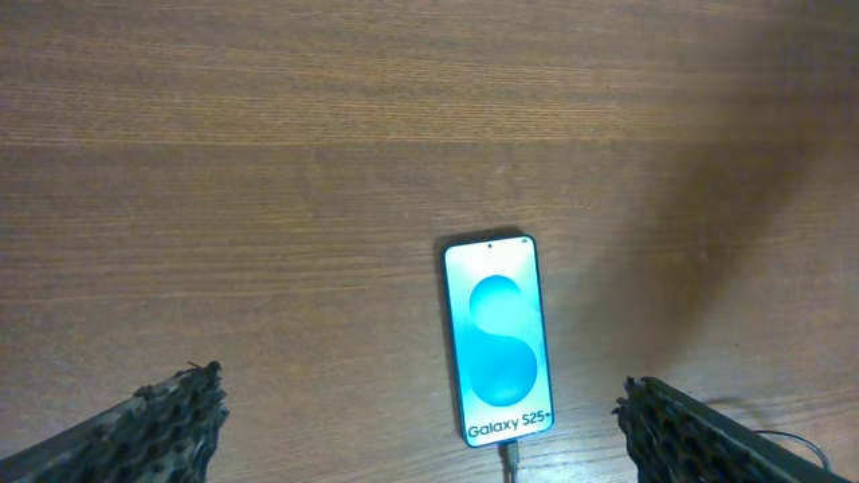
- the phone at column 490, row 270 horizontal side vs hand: right
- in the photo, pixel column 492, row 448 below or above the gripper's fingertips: below
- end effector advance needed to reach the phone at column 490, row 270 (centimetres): 21.5
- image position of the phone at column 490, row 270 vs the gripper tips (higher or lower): higher
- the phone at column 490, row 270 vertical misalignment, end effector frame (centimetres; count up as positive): -9.2
